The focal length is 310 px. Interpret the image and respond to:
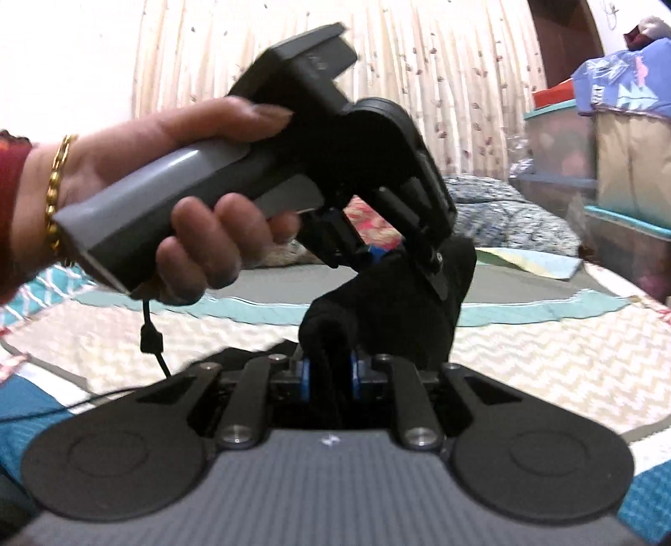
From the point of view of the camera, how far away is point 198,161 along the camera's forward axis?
0.385 ft

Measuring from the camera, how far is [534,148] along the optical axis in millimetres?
1113

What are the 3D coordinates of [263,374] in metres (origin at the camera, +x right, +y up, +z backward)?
(-0.019, -0.030, -0.085)

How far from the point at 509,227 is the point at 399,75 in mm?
934

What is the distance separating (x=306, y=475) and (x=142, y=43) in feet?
6.994

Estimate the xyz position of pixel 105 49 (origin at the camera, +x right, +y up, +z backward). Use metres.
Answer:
(-1.225, 1.208, -1.053)

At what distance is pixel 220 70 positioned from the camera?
1301mm

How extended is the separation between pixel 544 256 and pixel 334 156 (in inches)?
28.18

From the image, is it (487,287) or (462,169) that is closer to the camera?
(487,287)

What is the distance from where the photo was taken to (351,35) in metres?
1.190

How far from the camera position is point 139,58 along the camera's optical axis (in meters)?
1.270

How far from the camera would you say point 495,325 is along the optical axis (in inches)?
17.02

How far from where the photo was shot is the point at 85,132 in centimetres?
110.4

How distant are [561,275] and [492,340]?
0.354m

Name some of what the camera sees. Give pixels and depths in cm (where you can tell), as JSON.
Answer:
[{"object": "glossy gold chain bracelet", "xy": [57, 190]}, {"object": "smooth grey plastic handle", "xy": [159, 198], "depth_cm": 10.6}]

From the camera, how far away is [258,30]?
47.68 inches

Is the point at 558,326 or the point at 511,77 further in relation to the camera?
the point at 511,77
